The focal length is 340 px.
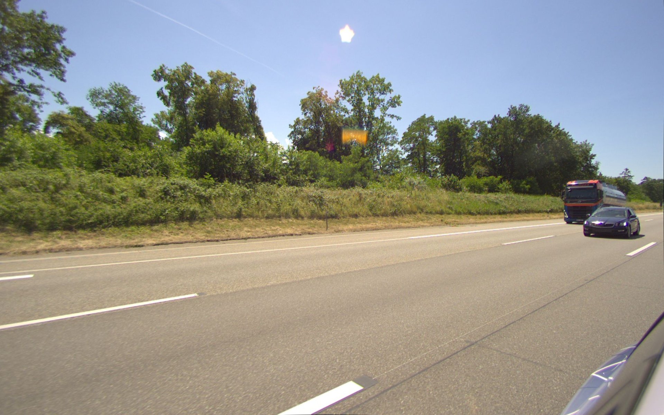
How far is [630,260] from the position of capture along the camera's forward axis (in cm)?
929

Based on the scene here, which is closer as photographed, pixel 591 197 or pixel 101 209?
pixel 101 209

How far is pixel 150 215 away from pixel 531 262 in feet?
44.4

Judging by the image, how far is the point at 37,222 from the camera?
11834mm

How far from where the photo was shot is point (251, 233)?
49.4 feet

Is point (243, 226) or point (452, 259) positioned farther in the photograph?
point (243, 226)

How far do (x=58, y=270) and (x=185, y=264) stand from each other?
264cm

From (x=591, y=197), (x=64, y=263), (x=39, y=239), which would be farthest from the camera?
(x=591, y=197)

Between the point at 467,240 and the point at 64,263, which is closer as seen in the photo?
the point at 64,263

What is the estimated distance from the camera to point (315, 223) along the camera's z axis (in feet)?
61.4

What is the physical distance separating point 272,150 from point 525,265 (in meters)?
17.8

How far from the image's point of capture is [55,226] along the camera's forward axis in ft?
39.7

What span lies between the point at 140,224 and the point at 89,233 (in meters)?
1.83

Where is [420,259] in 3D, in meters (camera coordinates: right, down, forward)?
(2.49, 1.43, 9.18)

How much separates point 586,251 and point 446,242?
4.28 meters

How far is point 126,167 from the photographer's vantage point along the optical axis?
23310 mm

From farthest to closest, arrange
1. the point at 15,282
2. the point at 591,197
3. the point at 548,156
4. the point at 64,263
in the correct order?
the point at 548,156 → the point at 591,197 → the point at 64,263 → the point at 15,282

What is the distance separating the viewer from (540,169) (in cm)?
6486

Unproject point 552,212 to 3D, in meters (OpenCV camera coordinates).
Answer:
(27.75, 1.04, 42.38)

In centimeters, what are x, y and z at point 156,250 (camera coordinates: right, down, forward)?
(-548, 146, 1098)

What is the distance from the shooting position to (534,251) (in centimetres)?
1052

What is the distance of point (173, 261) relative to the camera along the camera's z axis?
29.2ft

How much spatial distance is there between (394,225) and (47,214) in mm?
16740
